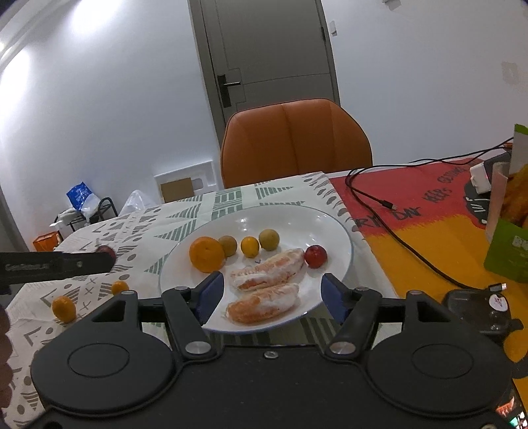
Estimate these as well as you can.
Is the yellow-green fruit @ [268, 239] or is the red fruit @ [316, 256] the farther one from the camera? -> the yellow-green fruit
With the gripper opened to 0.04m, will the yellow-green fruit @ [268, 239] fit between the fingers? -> yep
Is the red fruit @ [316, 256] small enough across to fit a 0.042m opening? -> yep
